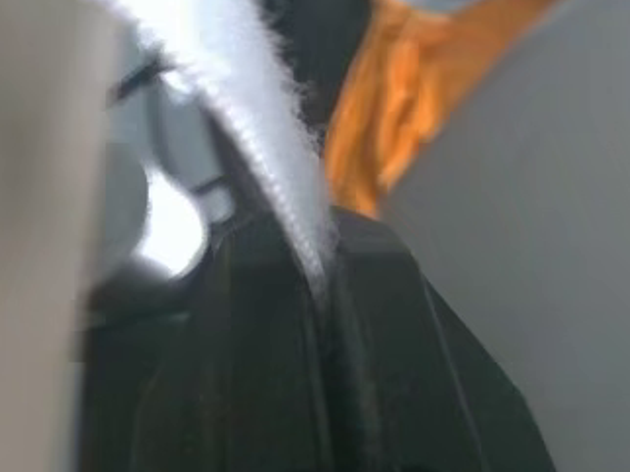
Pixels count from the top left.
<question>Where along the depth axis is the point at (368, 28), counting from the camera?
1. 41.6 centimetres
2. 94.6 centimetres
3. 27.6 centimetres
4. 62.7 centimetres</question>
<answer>2</answer>
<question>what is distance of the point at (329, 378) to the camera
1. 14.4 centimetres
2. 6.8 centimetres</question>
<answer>2</answer>
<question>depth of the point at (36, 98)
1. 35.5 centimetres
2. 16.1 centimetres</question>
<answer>2</answer>
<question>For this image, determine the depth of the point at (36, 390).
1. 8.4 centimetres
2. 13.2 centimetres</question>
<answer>2</answer>
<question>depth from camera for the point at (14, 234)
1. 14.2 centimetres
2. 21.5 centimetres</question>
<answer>1</answer>
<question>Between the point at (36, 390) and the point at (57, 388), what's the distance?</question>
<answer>0.5 centimetres.</answer>
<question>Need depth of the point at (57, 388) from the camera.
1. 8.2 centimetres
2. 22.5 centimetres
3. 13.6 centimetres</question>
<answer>3</answer>
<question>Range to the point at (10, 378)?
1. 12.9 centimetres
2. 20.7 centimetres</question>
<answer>1</answer>
